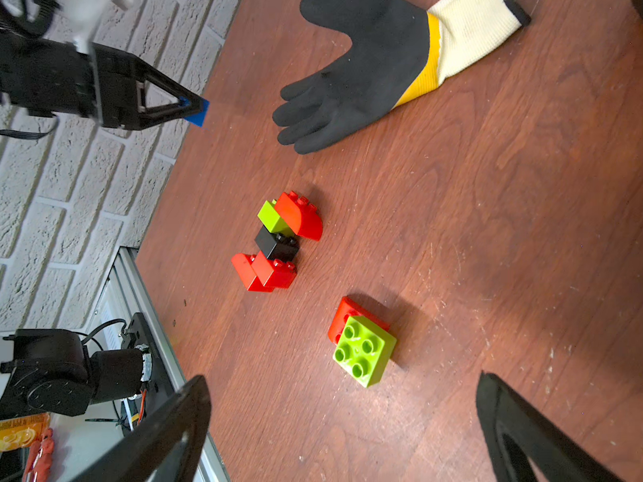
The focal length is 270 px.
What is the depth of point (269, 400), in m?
0.269
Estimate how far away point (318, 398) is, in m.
0.236
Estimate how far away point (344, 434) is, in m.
0.216
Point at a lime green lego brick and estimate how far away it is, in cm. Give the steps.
Location: (365, 347)
Edges: (339, 341), (387, 361)
Size in the image = √((387 - 339)² + (361 - 341)²) = 52 px
Actual size ≈ 3.5 cm
Depth = focal length · actual size / size in the image = 270 · 3.5 / 52 = 18.2 cm
